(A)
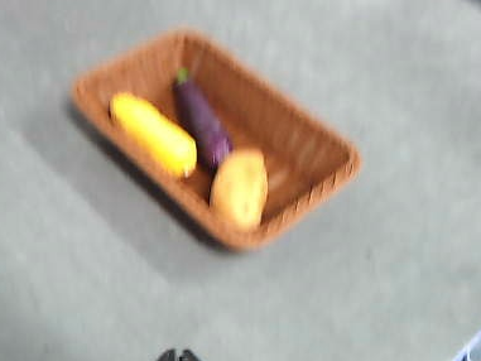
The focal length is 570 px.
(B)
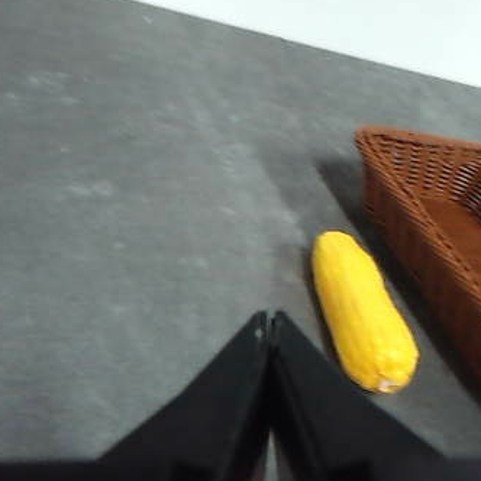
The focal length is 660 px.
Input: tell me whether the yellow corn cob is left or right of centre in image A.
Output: left
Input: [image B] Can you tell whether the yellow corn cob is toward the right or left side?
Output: right
